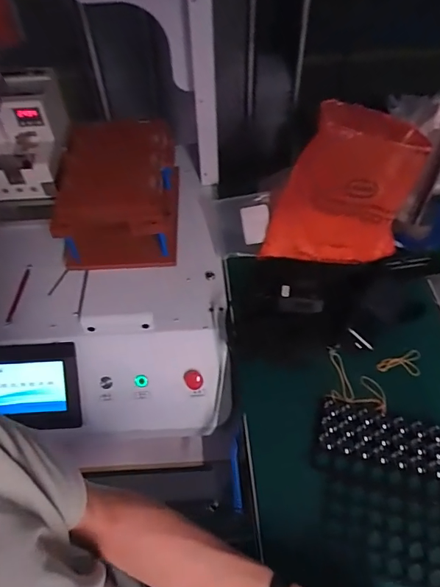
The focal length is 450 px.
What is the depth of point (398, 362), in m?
0.70
